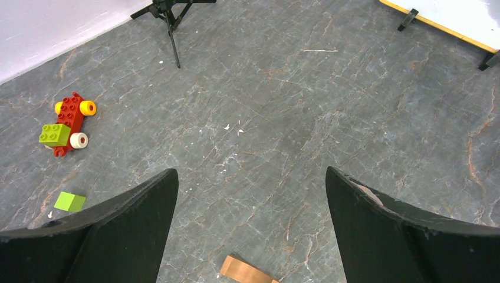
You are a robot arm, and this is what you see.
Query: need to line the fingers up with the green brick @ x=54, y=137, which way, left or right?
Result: Left.
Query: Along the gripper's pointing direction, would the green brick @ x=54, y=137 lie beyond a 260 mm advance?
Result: no
